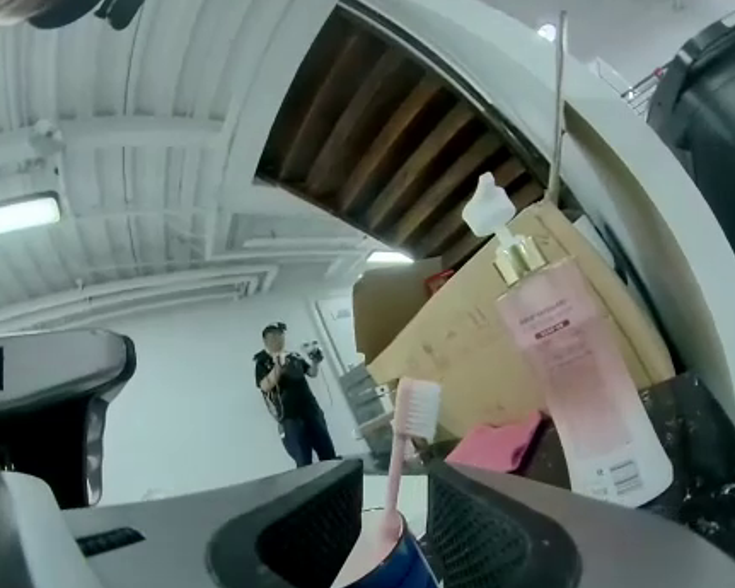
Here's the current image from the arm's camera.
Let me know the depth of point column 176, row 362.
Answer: Approximately 2092 millimetres.
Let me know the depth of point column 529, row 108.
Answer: Approximately 854 millimetres.
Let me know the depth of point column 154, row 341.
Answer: Approximately 2071 millimetres.
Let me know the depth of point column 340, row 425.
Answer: Approximately 2513 millimetres.
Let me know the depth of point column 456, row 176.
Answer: Approximately 1823 millimetres.
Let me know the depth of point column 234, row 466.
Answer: Approximately 1844 millimetres.
